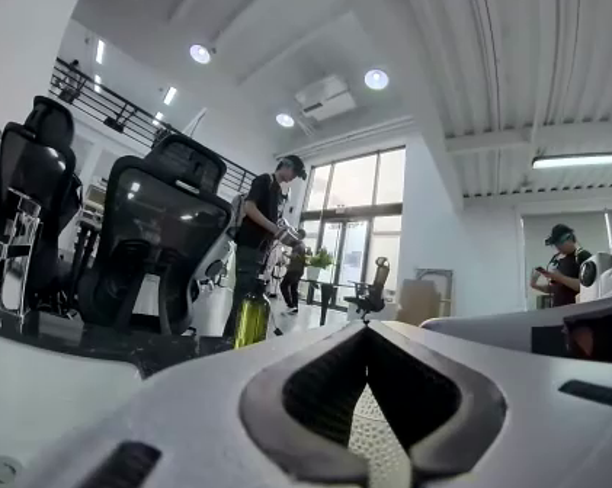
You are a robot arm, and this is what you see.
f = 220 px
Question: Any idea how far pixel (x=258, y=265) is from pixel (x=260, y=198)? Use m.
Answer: 0.5

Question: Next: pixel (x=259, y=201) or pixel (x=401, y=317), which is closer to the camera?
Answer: pixel (x=259, y=201)

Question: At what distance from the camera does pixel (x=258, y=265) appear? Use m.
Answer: 1.7

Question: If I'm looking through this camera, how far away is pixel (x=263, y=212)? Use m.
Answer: 1.7

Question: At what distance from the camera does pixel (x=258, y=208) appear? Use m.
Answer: 1.7

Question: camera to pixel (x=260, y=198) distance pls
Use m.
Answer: 1.7

